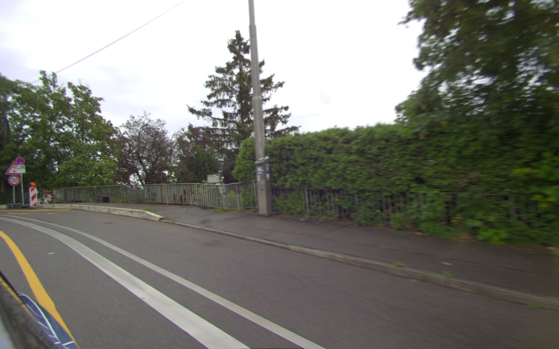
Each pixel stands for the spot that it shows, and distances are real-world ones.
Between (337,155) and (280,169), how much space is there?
85.9 inches

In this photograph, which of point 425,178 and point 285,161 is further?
point 285,161

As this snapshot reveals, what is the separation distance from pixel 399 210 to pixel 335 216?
61.2 inches

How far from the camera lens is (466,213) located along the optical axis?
5.73m

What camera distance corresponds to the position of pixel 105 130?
24.7m

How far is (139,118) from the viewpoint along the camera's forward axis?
56.4 feet

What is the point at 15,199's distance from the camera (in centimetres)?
2167

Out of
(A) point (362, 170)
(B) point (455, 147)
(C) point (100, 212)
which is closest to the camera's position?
(B) point (455, 147)

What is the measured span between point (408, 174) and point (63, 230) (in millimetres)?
9532

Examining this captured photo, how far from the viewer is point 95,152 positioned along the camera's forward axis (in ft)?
72.6

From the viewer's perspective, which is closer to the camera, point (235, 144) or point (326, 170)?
point (326, 170)

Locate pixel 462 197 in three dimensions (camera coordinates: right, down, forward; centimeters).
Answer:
(380, 48, 589)

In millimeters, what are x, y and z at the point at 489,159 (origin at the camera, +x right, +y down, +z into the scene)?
(4066, -262, 5518)

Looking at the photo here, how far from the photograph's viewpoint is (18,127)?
1009 inches

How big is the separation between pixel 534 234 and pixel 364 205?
3.18 meters

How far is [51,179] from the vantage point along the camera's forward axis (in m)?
22.1

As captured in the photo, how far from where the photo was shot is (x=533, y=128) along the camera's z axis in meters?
4.97

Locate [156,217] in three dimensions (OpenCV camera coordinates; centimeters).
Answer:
(-399, 145, 975)

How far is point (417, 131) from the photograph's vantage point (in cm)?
627

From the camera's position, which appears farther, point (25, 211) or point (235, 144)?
point (235, 144)

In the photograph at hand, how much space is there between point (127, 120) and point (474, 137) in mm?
16496

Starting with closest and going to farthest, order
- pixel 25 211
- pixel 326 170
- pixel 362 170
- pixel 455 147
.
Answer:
pixel 455 147 < pixel 362 170 < pixel 326 170 < pixel 25 211

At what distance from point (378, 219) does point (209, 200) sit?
9.35m
